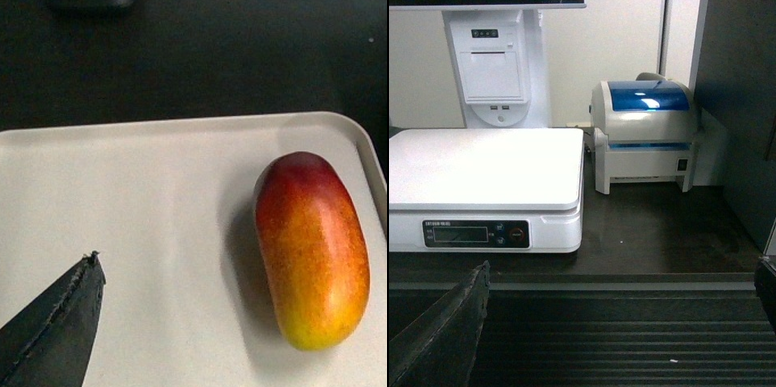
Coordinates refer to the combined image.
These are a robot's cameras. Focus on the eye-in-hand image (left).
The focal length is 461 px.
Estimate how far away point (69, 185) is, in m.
0.333
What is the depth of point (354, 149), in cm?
34.8
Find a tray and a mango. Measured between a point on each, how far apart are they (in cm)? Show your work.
Tray: pixel (98, 205), depth ≈ 32.2 cm
Mango: pixel (312, 252), depth ≈ 23.6 cm
Difference across the image ≈ 13.8 cm
Depth difference = 32.2 − 23.6 = 8.6 cm
Straight-line distance = √(difference across the image² + depth difference²) = √(13.8² + 8.6²) = 16.3 cm
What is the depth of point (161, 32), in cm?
45.1
